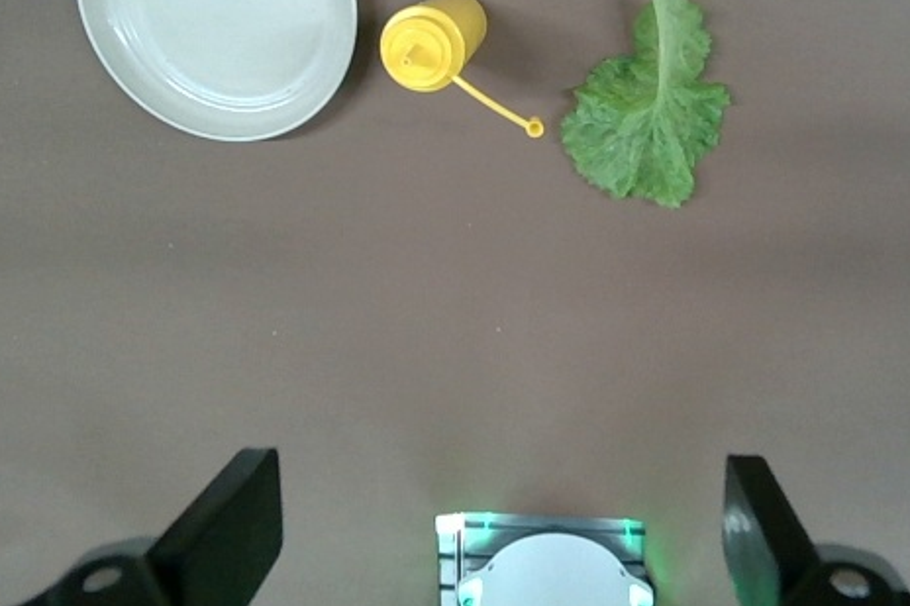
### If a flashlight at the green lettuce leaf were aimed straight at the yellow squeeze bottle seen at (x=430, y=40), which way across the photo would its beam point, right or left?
left

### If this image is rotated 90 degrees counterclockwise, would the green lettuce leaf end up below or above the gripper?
above

